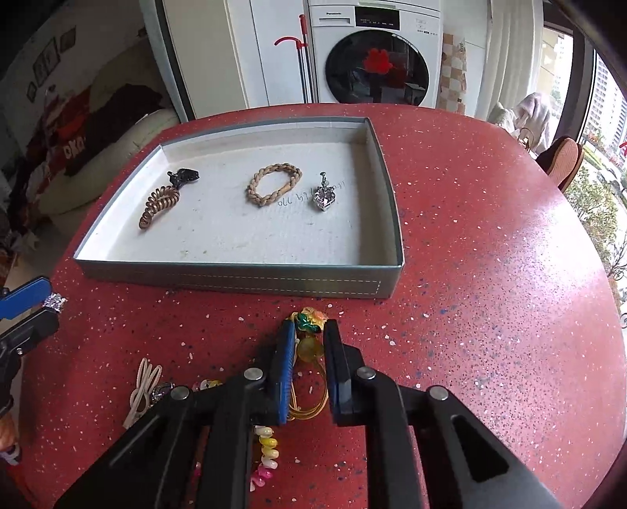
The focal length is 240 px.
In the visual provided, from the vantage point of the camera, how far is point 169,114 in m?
0.804

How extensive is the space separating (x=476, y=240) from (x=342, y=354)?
161 millimetres

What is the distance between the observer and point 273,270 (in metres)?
0.128

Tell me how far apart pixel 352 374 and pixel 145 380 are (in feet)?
0.464

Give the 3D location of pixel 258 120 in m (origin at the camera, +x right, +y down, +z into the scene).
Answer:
(-0.080, -0.247, 0.344)

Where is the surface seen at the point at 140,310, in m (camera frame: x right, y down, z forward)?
(-0.135, 0.035, 0.160)

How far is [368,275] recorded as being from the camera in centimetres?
12.4

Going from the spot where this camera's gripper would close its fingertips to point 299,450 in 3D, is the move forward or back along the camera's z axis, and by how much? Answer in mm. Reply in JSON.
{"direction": "back", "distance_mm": 28}

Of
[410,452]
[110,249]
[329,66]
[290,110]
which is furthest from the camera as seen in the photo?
[329,66]

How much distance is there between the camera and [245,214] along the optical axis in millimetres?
199

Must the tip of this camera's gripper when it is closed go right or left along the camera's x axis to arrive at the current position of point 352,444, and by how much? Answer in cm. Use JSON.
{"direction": "right", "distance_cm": 2.3}

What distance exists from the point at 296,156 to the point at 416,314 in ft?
0.666

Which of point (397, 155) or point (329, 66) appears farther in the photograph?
point (329, 66)

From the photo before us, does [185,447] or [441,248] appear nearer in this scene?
[185,447]

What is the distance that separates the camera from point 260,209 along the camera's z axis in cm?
20.0

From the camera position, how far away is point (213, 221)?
199 mm

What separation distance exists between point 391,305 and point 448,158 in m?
0.219

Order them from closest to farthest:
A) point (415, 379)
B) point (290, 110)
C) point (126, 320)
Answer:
point (415, 379) < point (126, 320) < point (290, 110)

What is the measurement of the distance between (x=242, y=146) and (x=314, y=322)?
0.822ft

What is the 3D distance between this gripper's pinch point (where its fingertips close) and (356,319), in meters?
0.033

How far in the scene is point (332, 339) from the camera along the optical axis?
0.100m

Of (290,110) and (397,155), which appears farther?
(290,110)

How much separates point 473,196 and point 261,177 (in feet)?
0.719

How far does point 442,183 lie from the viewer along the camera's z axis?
210 mm

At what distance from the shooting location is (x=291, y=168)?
22.0 cm

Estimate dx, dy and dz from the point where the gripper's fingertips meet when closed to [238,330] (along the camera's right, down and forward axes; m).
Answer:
(-0.045, 0.003, 0.016)

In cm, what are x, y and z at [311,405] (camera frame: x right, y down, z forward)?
(0.3, 7.5, 11.7)
